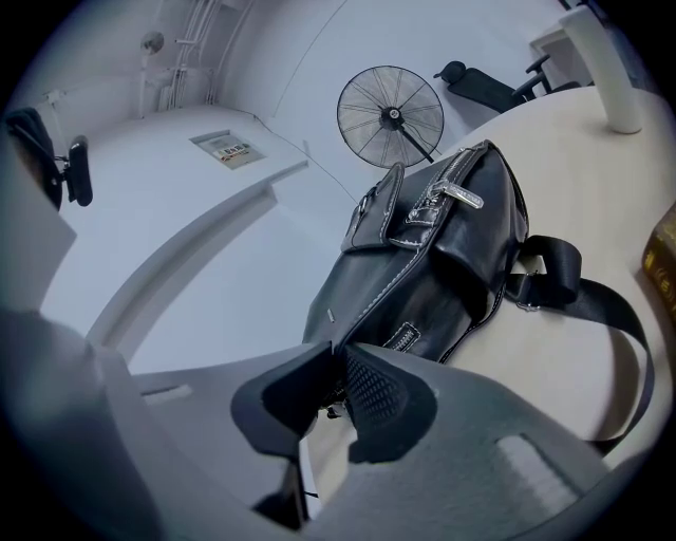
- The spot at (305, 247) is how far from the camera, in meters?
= 1.130
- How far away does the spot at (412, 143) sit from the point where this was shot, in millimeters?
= 953
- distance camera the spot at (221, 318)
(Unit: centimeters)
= 63.9
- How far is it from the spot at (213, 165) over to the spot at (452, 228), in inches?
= 52.5
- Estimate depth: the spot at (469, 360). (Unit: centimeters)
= 11.9
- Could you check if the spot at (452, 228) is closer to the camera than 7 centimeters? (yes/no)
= no
